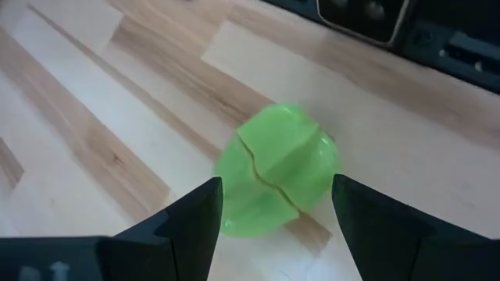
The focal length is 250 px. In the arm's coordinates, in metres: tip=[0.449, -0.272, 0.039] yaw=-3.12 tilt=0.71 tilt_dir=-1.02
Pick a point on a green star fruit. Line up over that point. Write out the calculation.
Green star fruit: pixel (275, 169)
Going straight down, the gripper lands at: (276, 187)
Offset right in the picture ≈ 0.000 m
Offset up in the picture ≈ 0.007 m
Picture right, in the arm's axes = (cos(yaw), sin(yaw)) = (cos(-3.12), sin(-3.12)) = (-1.000, -0.022)
Picture up, in the arm's axes = (-sin(yaw), cos(yaw)) = (0.022, -1.000)
Move = offset right × picture right + offset up × picture up = 0.000 × (-1.000, -0.022) + 0.007 × (0.022, -1.000) = (0.000, -0.007) m
Goal = tip + move = (0.449, -0.272) + (0.000, -0.007) = (0.449, -0.279) m
Length of the move = √(0.000² + (-0.007)²) = 0.007 m
Lined up already (within 0.02 m)? 0.007 < 0.02, so yes
